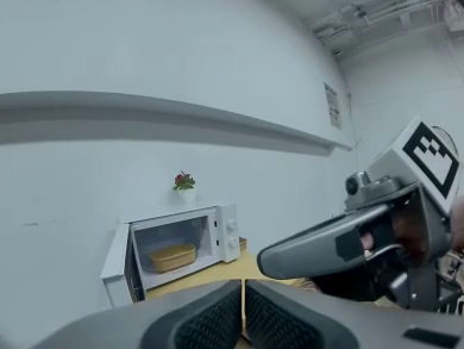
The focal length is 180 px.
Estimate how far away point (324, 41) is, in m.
2.123
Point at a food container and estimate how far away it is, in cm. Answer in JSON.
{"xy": [171, 257], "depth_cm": 59.2}
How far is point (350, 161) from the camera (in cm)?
242.4
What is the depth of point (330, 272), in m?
0.113
